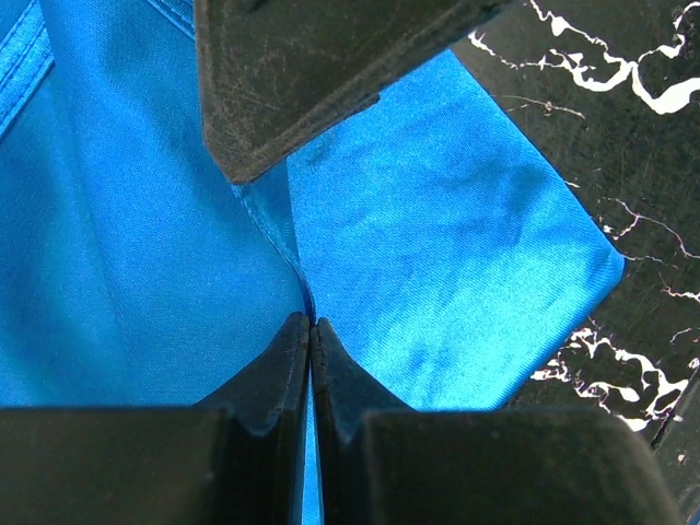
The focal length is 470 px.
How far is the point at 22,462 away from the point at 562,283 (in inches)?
8.21

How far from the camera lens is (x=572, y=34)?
0.20m

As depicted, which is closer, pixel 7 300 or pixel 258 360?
pixel 258 360

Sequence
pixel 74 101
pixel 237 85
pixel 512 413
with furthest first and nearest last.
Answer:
pixel 74 101 → pixel 237 85 → pixel 512 413

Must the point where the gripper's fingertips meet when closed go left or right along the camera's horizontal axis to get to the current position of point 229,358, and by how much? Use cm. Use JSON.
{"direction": "left", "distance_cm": 2.9}

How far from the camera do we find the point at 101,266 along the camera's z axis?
156 mm

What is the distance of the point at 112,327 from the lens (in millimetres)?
161

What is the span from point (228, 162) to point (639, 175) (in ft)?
0.67

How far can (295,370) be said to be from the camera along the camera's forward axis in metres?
0.10

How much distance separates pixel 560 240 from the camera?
0.20 m

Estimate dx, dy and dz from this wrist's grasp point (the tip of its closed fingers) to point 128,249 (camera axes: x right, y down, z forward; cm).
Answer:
(-6.0, -2.3, 0.1)

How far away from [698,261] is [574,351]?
0.261 feet

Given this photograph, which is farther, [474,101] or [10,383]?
[474,101]

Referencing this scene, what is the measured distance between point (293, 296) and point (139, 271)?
0.171 ft

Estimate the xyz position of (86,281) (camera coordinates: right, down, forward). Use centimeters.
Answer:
(-9.1, 0.7, 15.7)

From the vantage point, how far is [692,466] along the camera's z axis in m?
0.29

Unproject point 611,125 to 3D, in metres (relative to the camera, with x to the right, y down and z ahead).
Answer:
(0.114, -0.060, 0.215)

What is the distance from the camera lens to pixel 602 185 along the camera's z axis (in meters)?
0.22

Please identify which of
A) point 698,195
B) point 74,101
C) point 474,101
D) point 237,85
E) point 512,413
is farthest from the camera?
point 698,195

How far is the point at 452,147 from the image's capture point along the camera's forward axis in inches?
7.38

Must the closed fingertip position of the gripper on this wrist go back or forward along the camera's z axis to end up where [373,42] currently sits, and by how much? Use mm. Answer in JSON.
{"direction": "back", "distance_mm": 81}

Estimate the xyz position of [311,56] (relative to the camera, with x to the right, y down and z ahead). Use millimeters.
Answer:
(-6, -33, 75)

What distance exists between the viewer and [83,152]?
5.63 inches

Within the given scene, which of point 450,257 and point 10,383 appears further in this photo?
point 450,257

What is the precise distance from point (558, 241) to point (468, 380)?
70 mm

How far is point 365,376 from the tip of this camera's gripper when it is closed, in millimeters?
57

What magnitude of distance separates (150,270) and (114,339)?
0.03 meters
